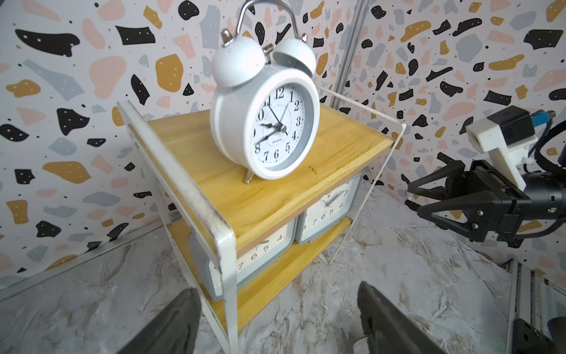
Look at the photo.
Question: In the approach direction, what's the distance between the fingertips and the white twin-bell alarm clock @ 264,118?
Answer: 9.0 cm

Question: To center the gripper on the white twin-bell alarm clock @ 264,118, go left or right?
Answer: left

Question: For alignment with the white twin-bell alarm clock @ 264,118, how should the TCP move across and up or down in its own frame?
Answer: 1.2 cm to the left, 6.2 cm up

